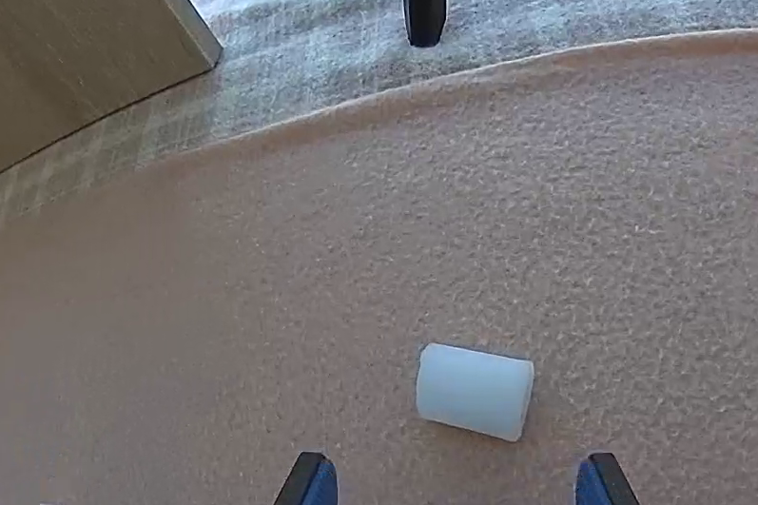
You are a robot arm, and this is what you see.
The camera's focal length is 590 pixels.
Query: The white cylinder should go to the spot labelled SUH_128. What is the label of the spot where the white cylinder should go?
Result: The white cylinder should go to the spot labelled SUH_128.
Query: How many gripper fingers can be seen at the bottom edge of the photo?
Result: Two
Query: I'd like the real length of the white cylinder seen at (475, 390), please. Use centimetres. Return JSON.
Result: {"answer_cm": 3.2}
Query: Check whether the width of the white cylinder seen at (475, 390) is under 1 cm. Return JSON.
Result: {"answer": false}
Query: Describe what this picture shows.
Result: A small white cylinder lies on its side on a pinkish-brown cloth, with gripper fingertips at the bottom edge and part of a wooden object at the top left.
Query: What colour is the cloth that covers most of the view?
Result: The cloth is a pinkish brown.
